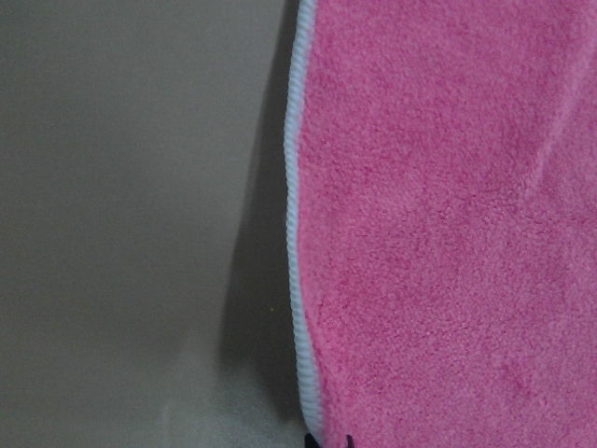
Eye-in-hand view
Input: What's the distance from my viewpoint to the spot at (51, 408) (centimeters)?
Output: 14.1 cm
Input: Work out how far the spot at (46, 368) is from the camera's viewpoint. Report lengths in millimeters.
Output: 139 mm
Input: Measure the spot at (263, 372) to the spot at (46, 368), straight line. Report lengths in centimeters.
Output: 7.3 cm
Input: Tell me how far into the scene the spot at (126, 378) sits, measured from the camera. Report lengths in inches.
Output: 5.8 in
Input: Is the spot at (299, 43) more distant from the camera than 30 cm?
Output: Nope
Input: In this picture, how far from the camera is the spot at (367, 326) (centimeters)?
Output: 17.0 cm
